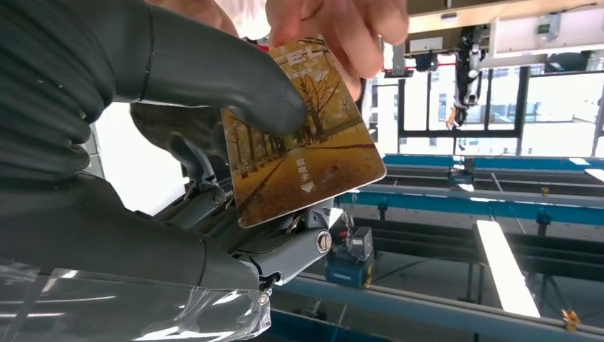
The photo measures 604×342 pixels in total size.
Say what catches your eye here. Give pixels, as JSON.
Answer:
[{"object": "room key card", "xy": [303, 135]}]

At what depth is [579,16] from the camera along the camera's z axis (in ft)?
7.15

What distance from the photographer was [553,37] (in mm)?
2260

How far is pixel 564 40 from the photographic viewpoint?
88.25 inches

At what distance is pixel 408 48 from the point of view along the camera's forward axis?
4437 mm
